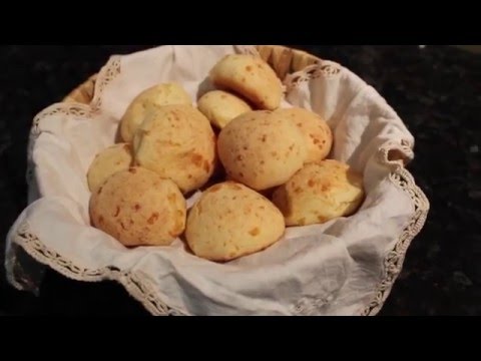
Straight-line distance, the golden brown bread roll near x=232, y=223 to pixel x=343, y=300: 8.6cm.
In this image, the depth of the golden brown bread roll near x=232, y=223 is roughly 59.8cm.
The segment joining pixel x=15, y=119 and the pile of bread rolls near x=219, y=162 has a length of 20.4cm.
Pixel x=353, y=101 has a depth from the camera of 69.4cm.
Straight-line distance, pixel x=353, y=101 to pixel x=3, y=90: 30.7cm.
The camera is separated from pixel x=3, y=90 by 81.1cm.
